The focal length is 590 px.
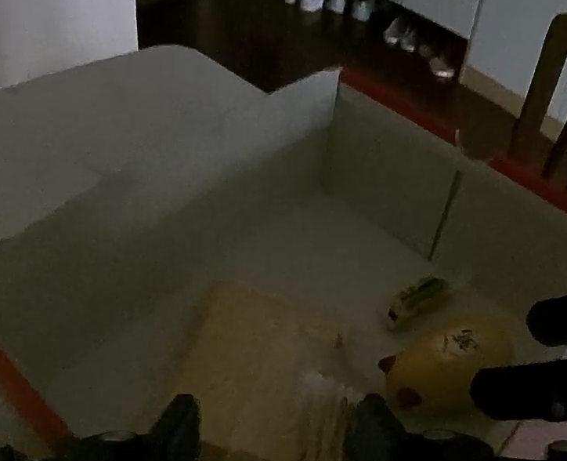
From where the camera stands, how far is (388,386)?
11.89 inches

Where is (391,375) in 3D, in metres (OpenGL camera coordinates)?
(0.057, -0.076, -0.302)

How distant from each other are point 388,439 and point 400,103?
0.912 ft

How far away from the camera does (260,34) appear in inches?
88.88

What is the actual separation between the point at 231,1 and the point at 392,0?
0.735m

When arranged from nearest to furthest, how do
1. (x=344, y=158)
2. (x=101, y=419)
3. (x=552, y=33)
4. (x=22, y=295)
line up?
(x=22, y=295), (x=101, y=419), (x=344, y=158), (x=552, y=33)

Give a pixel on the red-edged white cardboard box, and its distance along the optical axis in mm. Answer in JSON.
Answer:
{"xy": [160, 247], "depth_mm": 328}

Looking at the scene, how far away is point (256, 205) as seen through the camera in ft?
1.263

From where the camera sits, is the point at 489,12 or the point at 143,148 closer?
the point at 143,148

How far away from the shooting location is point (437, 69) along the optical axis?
2.087 metres

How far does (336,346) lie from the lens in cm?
32.1

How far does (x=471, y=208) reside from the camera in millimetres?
353

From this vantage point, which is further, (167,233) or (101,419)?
(167,233)

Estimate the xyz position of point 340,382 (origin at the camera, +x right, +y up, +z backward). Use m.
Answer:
(0.030, -0.079, -0.297)

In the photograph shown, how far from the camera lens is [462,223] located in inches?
14.32

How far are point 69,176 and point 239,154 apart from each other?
0.559 feet

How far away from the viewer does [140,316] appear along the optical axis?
342mm

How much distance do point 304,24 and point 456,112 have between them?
78.9cm
